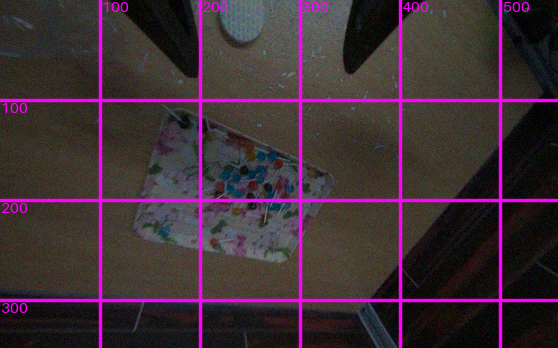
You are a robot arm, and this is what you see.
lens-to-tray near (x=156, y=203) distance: 30.7 cm
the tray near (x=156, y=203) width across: 29.8 cm
